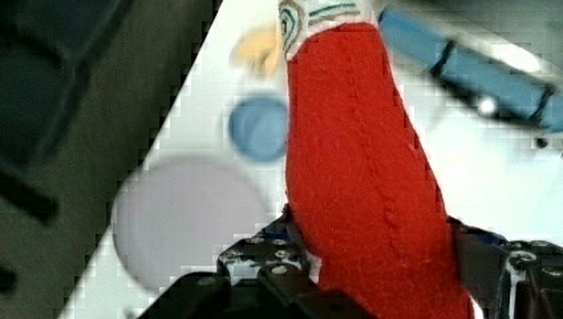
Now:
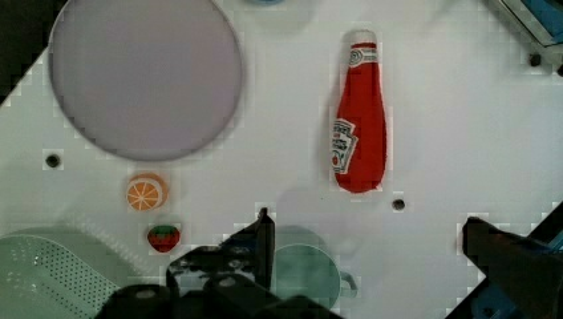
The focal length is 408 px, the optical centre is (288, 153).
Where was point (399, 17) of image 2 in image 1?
out of view
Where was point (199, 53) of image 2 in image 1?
out of view
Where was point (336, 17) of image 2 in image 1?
out of view
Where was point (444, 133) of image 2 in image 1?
out of view
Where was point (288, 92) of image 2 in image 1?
out of view
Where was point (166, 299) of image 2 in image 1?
on the gripper
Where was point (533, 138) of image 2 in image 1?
out of view
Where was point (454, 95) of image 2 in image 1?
out of view
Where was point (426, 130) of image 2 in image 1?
out of view
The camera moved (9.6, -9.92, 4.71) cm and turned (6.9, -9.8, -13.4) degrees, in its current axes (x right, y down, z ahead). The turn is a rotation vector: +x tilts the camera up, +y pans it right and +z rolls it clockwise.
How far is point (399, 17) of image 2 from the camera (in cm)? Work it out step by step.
Same point in image 1: out of view, so can't triangulate
Estimated depth ≈ 49.9 cm
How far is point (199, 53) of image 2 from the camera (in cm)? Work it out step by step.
Same point in image 1: out of view, so can't triangulate
Estimated depth ≈ 48.3 cm
